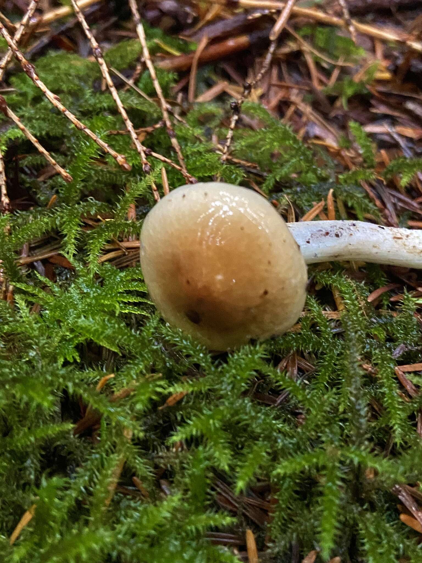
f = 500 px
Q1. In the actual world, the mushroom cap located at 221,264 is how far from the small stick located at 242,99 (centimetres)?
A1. Roughly 5 cm in a straight line.

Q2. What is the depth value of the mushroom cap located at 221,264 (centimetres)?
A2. The depth is 8 cm.

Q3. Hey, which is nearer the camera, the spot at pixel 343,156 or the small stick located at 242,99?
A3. I'd say the small stick located at 242,99.

